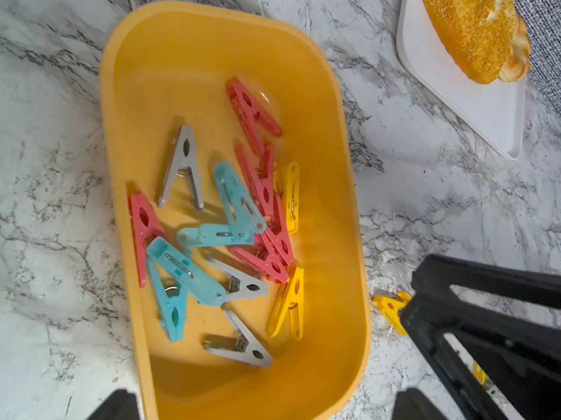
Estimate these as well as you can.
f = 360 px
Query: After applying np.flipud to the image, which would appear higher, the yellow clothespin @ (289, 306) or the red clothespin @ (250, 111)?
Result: the yellow clothespin
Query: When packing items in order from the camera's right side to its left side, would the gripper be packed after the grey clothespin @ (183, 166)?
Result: no
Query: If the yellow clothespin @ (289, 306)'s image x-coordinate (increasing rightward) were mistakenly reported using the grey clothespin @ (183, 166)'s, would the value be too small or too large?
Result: too small
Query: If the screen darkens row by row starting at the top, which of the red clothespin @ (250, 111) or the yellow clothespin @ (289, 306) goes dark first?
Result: the red clothespin
